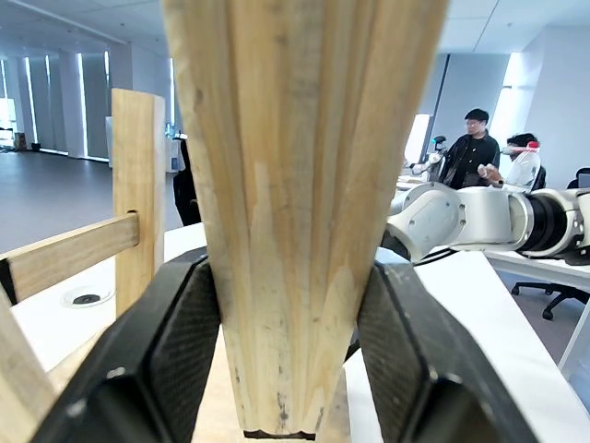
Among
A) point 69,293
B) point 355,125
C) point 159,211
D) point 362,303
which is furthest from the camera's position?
point 69,293

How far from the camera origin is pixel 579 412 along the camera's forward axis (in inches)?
11.18

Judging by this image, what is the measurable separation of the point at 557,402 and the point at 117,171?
47.9 centimetres

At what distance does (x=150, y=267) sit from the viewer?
0.225 m

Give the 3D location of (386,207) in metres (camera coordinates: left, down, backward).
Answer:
(-0.022, -0.007, -0.066)

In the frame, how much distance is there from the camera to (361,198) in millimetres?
64

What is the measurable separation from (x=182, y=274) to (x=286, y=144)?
0.136ft

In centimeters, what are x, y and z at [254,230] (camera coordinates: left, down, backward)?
(1.0, -0.1, -6.7)

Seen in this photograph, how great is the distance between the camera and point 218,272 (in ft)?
0.244

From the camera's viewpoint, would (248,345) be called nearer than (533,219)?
Yes

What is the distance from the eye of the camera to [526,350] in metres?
0.379

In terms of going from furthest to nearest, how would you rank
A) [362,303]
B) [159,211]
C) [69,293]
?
[69,293], [159,211], [362,303]

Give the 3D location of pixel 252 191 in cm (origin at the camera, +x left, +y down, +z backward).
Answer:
(1.0, -1.0, -6.3)

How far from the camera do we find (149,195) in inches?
8.39

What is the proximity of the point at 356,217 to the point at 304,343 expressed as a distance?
46 millimetres

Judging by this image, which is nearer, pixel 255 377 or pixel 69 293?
pixel 255 377

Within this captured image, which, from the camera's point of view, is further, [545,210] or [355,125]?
[545,210]

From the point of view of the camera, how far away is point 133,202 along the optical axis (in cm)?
21.4

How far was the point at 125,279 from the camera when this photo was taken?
8.76 inches

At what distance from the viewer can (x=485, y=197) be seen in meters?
0.269

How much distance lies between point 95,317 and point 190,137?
0.359 meters

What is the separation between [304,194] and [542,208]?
1.060 feet

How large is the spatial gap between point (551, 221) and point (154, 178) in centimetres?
36.5
